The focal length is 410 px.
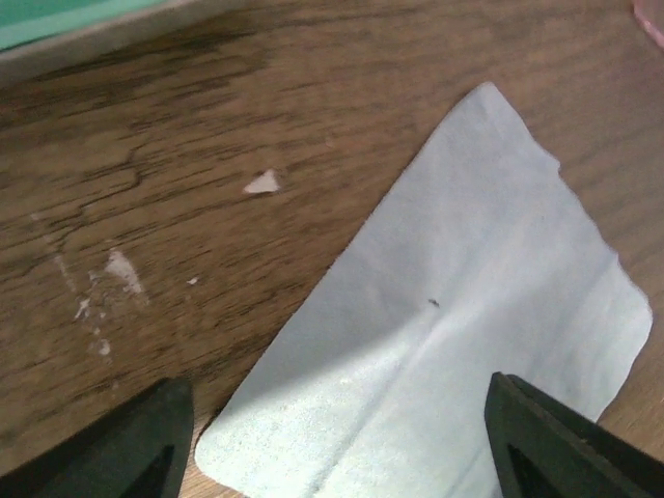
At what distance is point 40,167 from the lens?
79 mm

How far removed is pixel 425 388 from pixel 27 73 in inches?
4.94

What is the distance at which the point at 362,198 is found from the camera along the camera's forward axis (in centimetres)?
10.9

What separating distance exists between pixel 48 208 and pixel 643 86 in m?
0.19

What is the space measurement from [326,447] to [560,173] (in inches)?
4.58

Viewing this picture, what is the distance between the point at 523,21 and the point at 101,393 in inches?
5.97

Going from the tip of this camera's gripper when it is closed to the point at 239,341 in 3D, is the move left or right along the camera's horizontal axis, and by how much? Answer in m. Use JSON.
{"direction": "left", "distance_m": 0.025}

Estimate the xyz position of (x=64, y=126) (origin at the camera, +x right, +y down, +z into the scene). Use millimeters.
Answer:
(-54, -25, 80)

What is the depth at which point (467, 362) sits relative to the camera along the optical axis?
0.13 metres

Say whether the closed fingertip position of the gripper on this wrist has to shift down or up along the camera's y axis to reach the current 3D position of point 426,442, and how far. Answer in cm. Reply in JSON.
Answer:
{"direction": "down", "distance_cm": 2.7}

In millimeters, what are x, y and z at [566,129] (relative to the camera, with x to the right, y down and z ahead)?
(77, -41, 135)

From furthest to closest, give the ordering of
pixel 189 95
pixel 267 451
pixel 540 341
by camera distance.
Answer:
pixel 540 341
pixel 267 451
pixel 189 95

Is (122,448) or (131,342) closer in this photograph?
(122,448)

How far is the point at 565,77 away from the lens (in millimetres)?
131

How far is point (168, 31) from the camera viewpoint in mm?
84

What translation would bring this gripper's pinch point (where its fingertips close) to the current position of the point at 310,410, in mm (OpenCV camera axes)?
(-8, 9, 17)

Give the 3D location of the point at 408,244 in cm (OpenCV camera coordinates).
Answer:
(2.1, -0.2, 11.7)

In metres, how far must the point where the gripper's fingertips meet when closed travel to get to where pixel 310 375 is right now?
0.02

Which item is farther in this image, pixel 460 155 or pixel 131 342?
pixel 460 155

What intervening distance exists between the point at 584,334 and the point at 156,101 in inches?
6.47

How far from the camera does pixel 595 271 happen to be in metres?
0.15

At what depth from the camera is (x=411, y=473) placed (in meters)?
0.13

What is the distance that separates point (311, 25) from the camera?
96 millimetres

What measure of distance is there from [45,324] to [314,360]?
0.206ft

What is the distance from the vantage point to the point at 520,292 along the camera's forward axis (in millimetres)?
138

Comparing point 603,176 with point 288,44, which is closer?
point 288,44

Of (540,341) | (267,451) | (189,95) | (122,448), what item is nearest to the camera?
(122,448)
